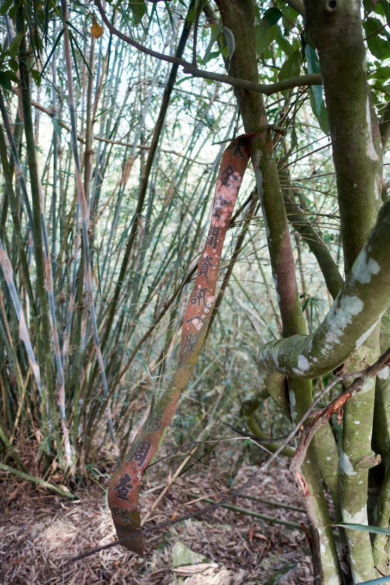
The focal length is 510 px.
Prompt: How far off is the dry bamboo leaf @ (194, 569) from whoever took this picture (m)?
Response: 1.340

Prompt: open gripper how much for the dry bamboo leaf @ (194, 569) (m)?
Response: 0.025

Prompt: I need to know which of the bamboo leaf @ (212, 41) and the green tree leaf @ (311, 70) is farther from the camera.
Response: bamboo leaf

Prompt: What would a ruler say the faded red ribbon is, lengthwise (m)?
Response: 0.640

